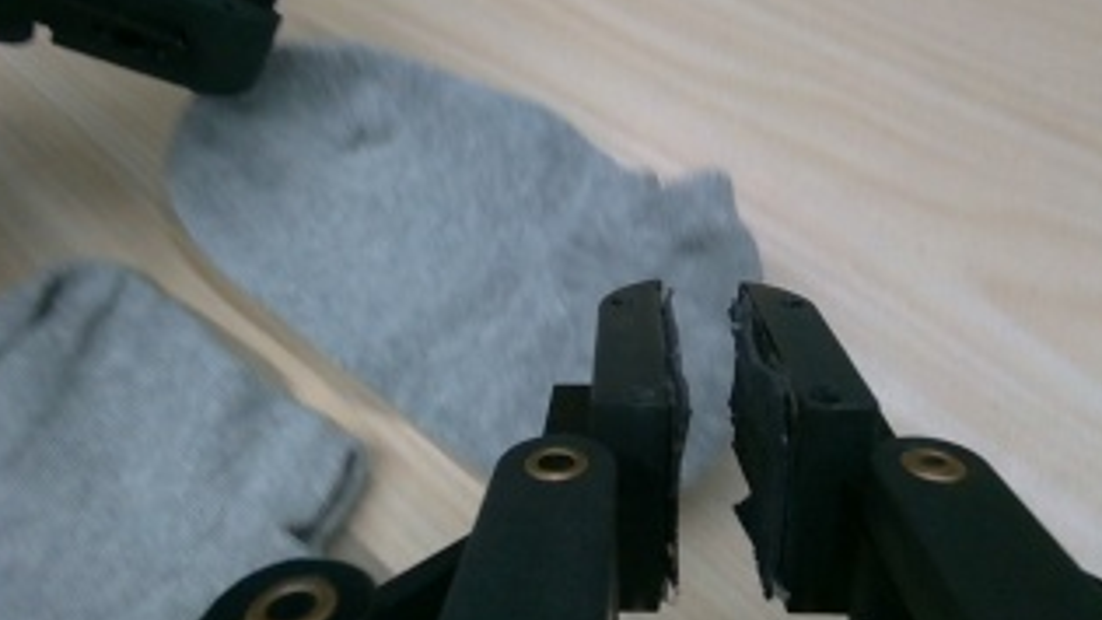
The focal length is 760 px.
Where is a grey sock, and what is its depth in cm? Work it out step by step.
Position in the image: (397, 201)
Edges: (404, 410), (521, 102)
Size in the image = sqrt((521 - 404)^2 + (410 - 102)^2) = 329 px
True size: about 8.1 cm
Distance from the camera = focal length * true size / size in the image = 760 * 8.1 / 329 = 18.7 cm
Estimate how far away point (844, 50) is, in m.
0.207
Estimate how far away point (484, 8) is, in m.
0.227
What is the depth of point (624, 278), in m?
0.170
